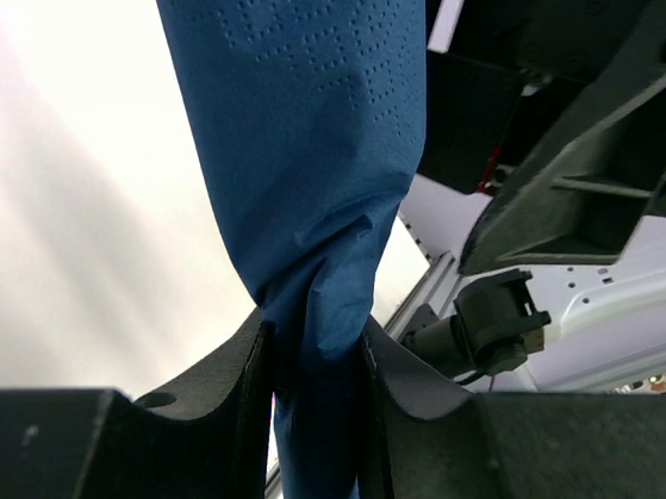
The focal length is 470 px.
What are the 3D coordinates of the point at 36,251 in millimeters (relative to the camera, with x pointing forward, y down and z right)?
(268, 1, -174)

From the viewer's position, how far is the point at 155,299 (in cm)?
31.5

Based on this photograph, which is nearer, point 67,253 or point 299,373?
point 299,373

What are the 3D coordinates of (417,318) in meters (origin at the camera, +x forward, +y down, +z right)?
(0.576, 0.085, 0.103)

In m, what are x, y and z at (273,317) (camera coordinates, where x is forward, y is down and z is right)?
(0.110, 0.016, -0.014)

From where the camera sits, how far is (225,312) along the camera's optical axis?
359 millimetres

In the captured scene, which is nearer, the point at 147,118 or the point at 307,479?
the point at 307,479

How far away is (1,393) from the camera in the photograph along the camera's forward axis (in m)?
0.03

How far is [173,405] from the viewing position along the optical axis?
7.1cm

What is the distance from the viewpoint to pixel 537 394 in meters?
0.04

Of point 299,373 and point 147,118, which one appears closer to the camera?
point 299,373

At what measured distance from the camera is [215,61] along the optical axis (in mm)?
82

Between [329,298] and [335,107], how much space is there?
0.04 meters

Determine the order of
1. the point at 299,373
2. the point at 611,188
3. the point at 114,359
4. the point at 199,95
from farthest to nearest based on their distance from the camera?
1. the point at 114,359
2. the point at 611,188
3. the point at 299,373
4. the point at 199,95

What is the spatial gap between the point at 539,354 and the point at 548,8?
2.416 feet

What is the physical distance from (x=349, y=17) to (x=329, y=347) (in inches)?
2.64

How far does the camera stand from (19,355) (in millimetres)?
235

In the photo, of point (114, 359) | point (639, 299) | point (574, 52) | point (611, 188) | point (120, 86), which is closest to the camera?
point (611, 188)

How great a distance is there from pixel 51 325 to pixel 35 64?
0.20 metres

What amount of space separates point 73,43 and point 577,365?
82.4 cm

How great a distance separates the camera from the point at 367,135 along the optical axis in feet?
0.29

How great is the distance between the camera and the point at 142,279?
0.32m

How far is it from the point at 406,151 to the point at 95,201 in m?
0.28
